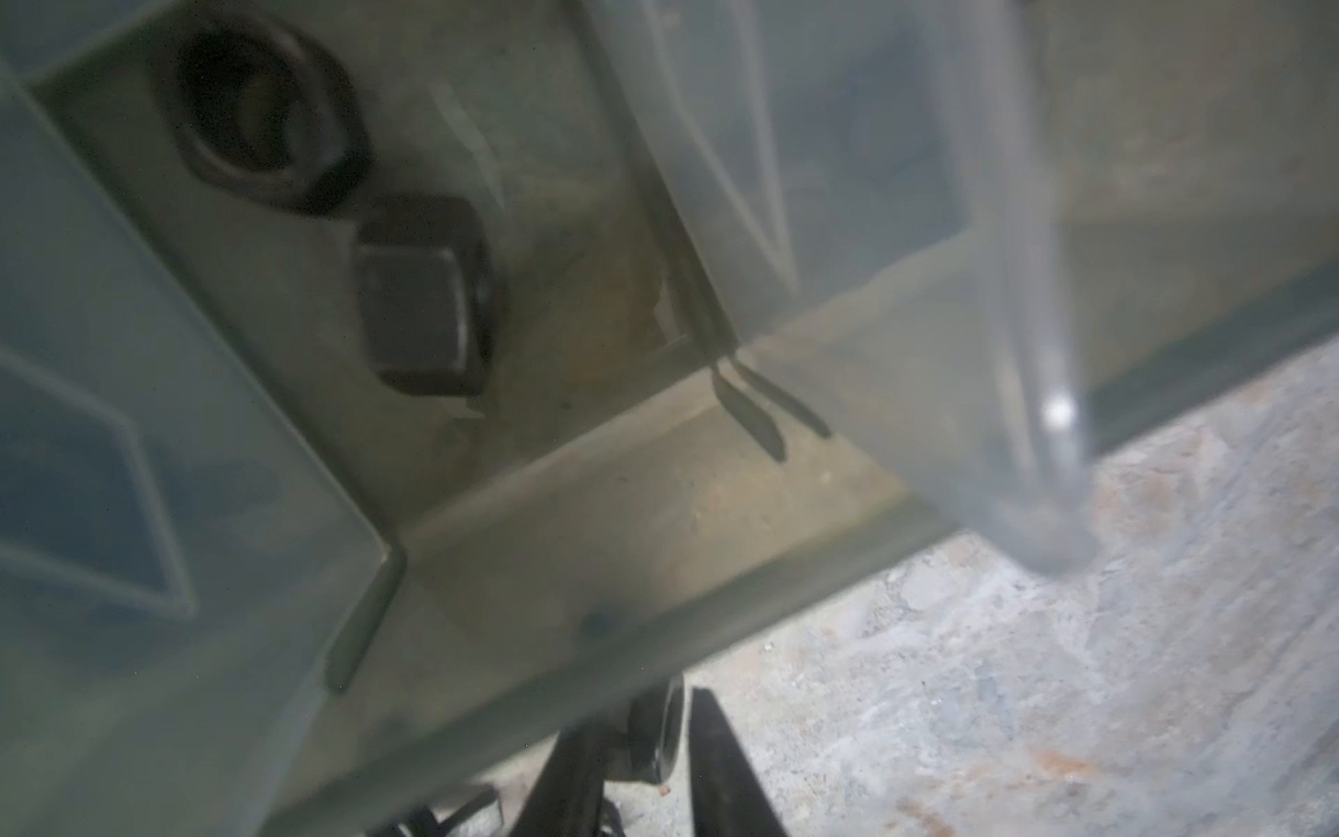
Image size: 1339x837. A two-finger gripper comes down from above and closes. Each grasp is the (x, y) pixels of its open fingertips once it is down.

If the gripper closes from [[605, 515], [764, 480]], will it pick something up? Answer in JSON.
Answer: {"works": false, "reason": "misses"}

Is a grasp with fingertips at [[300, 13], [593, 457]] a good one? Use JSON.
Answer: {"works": false, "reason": "blocked"}

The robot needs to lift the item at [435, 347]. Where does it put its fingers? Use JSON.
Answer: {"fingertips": [[311, 277], [572, 304]]}

